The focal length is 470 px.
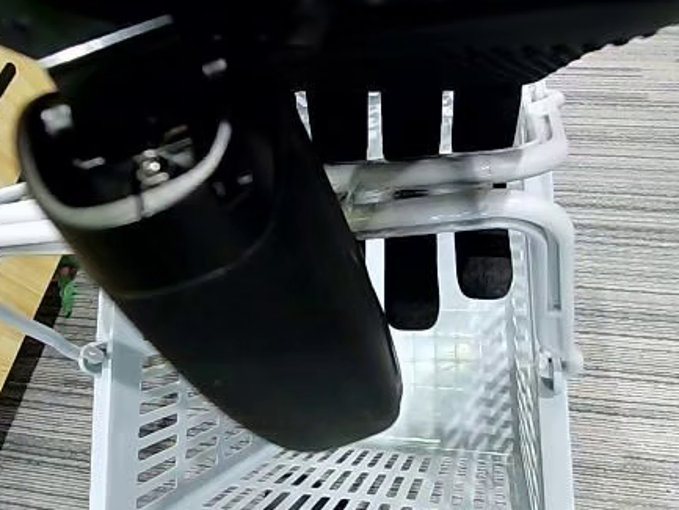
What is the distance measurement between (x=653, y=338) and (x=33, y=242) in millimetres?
715

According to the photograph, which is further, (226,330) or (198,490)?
(198,490)

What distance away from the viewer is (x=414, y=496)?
1.102ft

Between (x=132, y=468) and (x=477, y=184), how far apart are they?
0.275 m

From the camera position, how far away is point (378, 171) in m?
0.096

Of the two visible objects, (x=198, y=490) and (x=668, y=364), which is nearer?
(x=198, y=490)

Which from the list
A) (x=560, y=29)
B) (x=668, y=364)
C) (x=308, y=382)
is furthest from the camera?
(x=668, y=364)

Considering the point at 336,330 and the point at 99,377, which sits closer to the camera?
the point at 336,330

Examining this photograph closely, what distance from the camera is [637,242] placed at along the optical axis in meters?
0.684

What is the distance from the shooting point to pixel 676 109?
0.784m

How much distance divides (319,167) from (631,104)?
0.948 metres

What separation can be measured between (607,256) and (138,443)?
0.659 meters

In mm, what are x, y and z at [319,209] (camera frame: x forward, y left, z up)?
(64, 3, 6)

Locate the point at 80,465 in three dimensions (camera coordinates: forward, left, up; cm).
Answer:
(66.8, 34.0, -27.7)

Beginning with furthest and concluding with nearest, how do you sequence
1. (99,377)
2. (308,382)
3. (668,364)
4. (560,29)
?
(668,364)
(99,377)
(308,382)
(560,29)

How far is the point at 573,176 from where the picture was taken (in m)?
0.757

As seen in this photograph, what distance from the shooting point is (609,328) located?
633mm

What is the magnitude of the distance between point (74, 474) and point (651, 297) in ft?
2.697

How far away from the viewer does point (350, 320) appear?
7.3 cm

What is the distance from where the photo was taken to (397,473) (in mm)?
359

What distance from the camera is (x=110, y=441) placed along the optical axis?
0.898 feet

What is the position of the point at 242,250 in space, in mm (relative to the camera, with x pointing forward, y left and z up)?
(57, 11, 1)

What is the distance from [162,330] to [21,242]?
0.261ft
